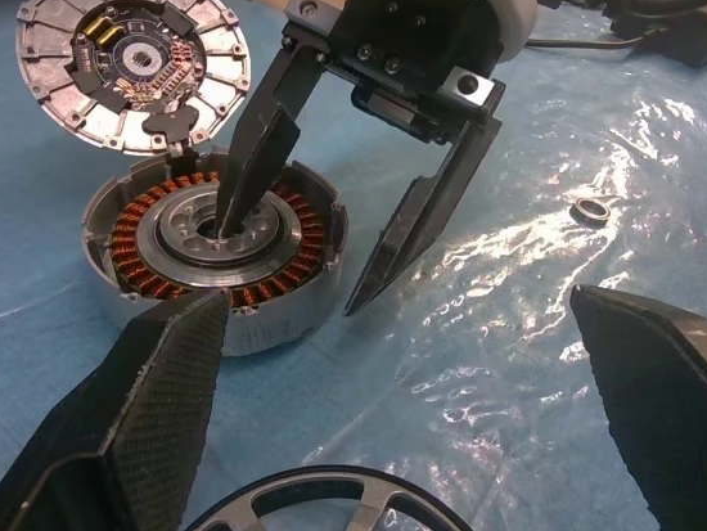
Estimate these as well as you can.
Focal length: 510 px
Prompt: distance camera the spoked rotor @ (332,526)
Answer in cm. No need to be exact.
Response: 13 cm

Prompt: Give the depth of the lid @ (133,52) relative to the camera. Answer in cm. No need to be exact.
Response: 21 cm

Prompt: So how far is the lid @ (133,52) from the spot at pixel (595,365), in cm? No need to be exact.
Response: 21 cm

